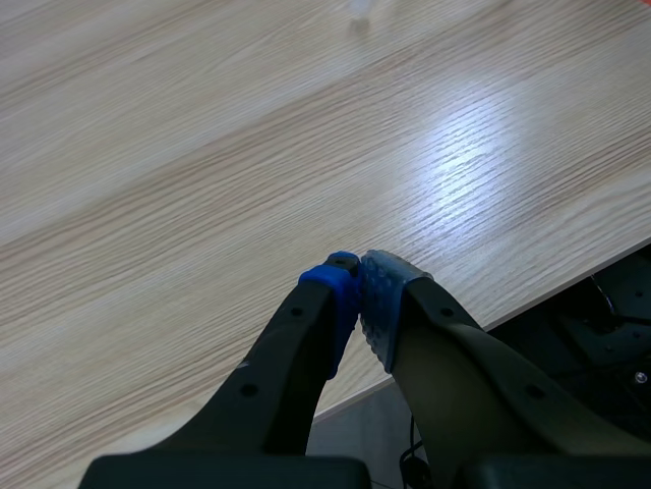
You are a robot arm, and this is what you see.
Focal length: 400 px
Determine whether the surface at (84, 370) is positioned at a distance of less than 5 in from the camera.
no

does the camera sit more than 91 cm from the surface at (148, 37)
no

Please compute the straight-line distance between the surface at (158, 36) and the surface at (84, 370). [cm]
30.4 cm

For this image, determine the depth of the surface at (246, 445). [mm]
53 mm

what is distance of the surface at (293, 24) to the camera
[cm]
33.4 cm

